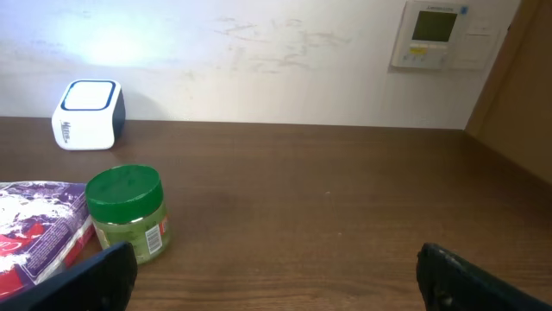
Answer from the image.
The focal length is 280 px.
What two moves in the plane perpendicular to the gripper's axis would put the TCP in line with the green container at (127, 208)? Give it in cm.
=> left by 13.1 cm, down by 7.5 cm
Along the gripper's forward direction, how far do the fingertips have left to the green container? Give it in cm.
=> 13.2 cm
